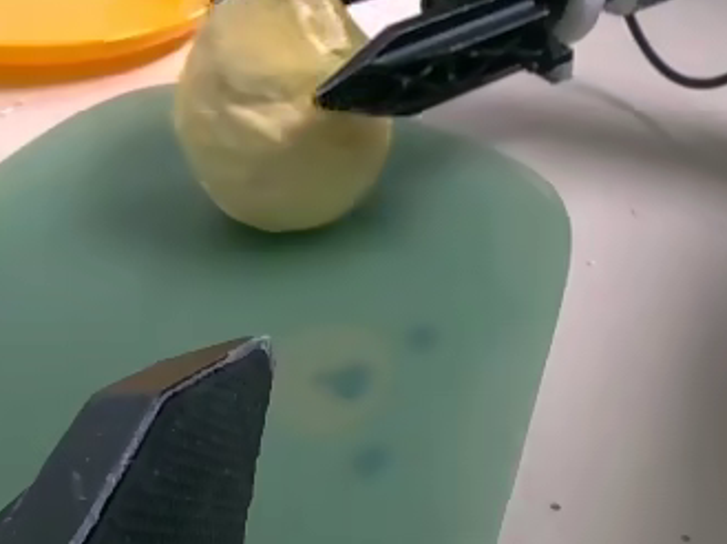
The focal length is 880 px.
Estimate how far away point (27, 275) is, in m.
0.274
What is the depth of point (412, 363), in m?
0.272
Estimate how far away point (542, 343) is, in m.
0.291
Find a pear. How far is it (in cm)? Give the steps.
Position in the image: (283, 164)
Endpoints: (215, 4), (347, 211)
Apparent size = sqrt((347 - 215)^2 + (211 - 4)^2) = 246 px
Real size ≈ 8.1 cm
Depth = focal length * real size / apparent size = 880 * 8.1 / 246 = 29.0 cm
